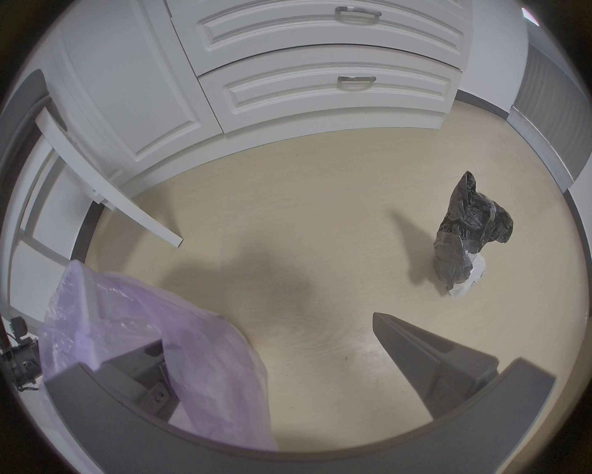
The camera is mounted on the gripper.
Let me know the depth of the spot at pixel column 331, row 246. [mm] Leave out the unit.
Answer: 293
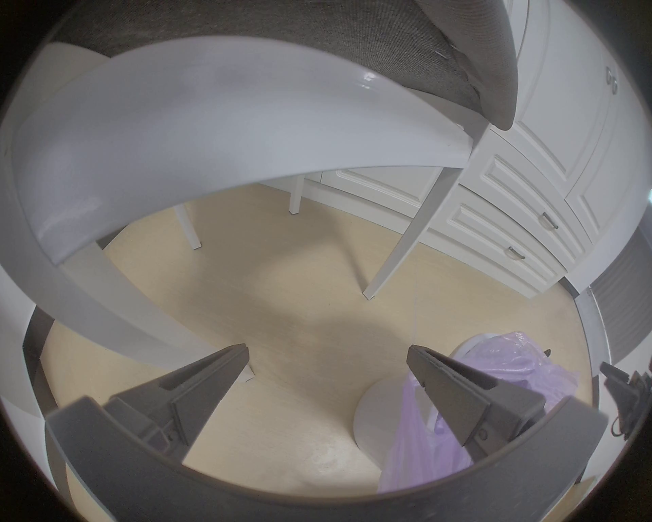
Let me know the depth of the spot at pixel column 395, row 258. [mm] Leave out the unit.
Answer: 327
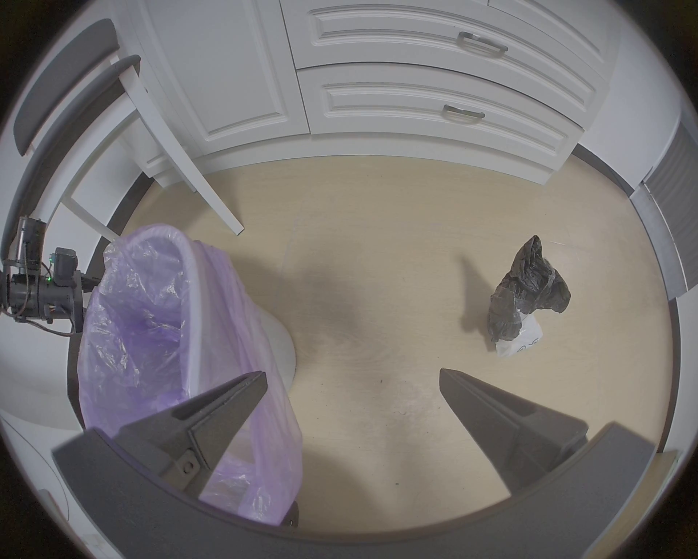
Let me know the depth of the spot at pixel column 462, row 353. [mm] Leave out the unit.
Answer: 285
